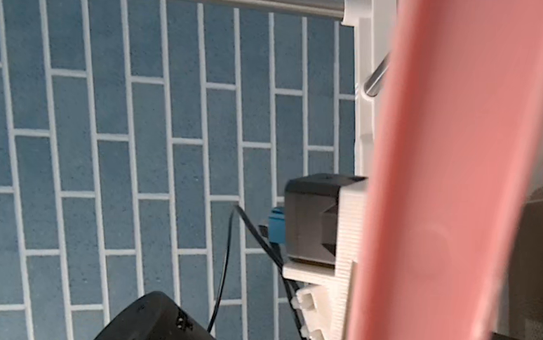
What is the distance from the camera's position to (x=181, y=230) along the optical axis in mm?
620

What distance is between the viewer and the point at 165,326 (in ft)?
0.614

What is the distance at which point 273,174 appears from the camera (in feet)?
2.060

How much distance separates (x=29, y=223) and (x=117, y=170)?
112mm

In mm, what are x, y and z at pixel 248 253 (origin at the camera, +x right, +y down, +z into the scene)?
(-27, 103, 624)

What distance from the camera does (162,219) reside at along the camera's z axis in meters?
0.619

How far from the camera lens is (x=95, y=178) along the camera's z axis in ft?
2.020

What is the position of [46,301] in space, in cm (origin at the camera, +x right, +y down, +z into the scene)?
(-26.0, 15.1, 60.6)

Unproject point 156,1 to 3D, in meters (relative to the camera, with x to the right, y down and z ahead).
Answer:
(-0.120, -0.167, 0.622)

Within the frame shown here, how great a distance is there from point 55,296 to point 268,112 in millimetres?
328

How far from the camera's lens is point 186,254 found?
2.030 ft

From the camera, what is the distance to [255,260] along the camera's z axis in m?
0.623

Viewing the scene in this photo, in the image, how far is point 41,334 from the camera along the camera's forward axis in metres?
0.604

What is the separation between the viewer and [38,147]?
61.4 cm
